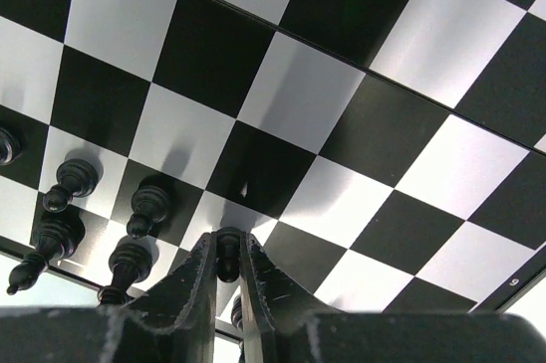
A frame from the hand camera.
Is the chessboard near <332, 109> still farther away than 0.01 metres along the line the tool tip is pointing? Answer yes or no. Yes
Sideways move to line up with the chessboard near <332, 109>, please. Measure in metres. 0.035 right
